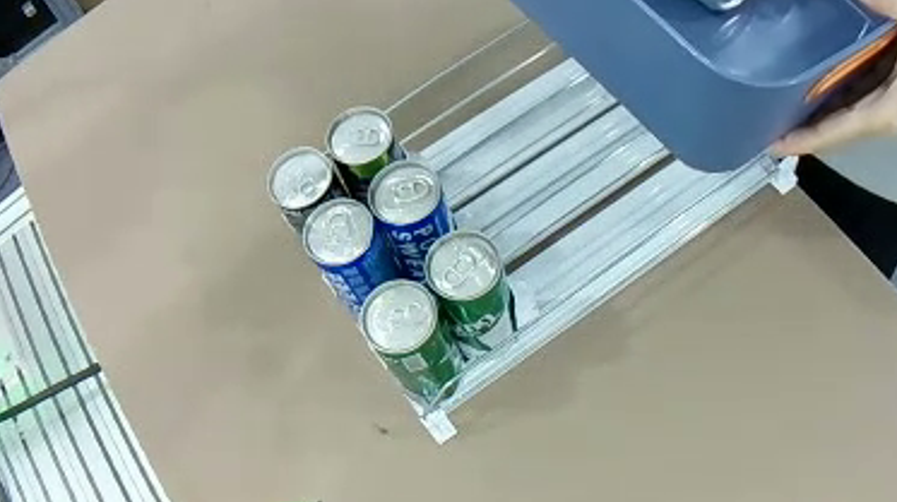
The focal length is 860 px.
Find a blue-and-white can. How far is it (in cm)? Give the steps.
Location: (407, 200)
Edges: (384, 232), (446, 205)
Span in pixels = √((446 − 384)² + (232 − 205)²) = 68 px
Physical span ≈ 4.7 cm
Depth = focal length × physical span ÷ span in pixels = 860 × 4.7 ÷ 68 = 59.4 cm
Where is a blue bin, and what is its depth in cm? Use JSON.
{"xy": [717, 85], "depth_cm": 40.0}
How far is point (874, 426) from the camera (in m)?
0.65
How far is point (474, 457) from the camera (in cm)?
66.4
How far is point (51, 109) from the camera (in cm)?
83.1
